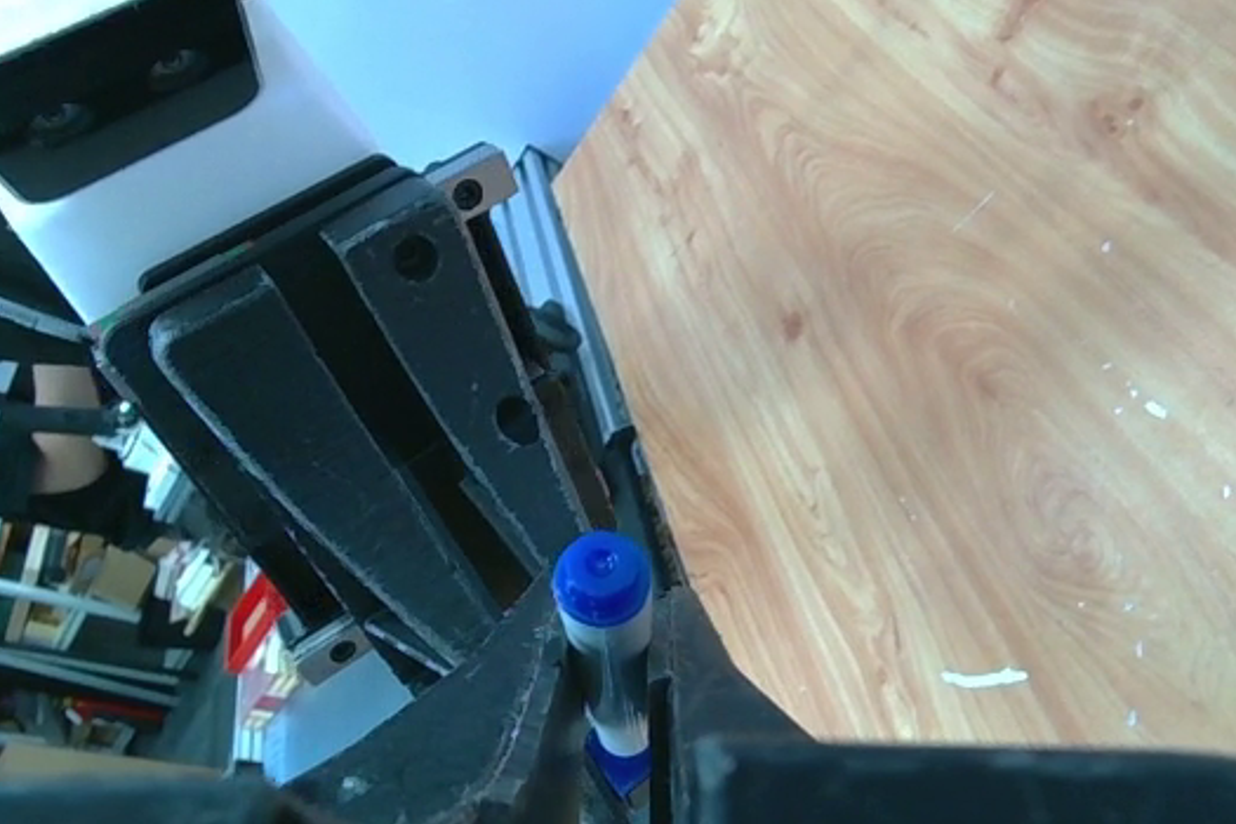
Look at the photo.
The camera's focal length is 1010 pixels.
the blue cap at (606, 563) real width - 11 mm.
